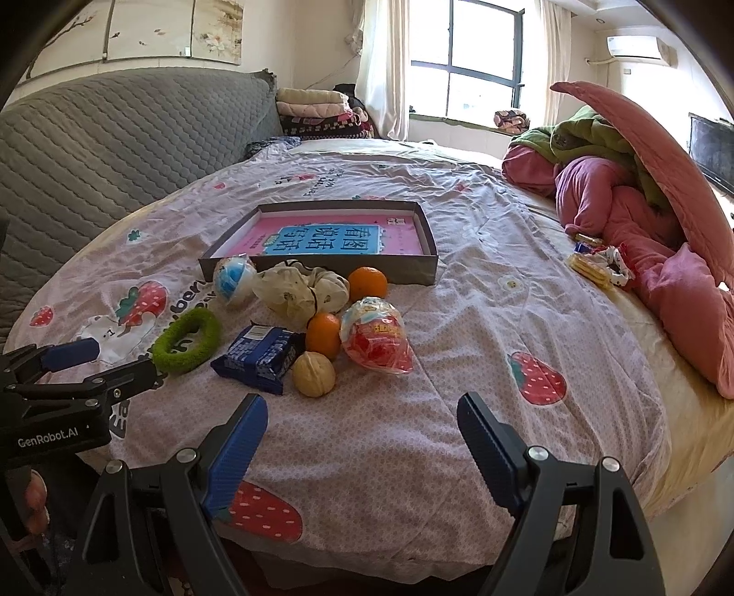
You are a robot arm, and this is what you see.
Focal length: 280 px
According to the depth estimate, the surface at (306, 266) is 0.314m from the camera.
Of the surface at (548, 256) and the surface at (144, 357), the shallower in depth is the surface at (144, 357).
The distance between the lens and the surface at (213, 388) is 0.205m.
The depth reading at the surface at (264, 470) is 0.162m.
